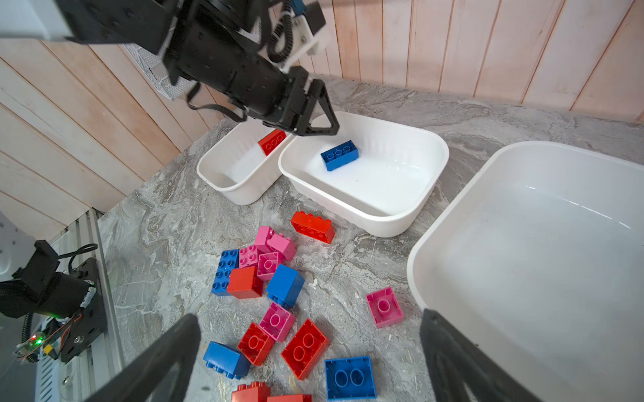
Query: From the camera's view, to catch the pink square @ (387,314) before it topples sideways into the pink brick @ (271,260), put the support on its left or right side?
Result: left
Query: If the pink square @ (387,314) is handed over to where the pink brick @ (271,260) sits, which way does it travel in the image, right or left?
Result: left
